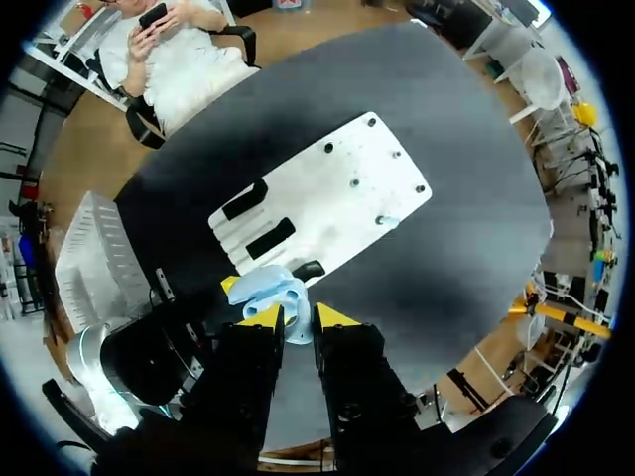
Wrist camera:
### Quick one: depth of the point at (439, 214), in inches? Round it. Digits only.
11

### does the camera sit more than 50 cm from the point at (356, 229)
No.

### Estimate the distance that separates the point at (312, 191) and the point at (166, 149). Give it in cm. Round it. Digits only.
27

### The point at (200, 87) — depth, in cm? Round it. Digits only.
50

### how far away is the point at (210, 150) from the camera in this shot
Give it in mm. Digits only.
288

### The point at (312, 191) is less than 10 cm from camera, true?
No.

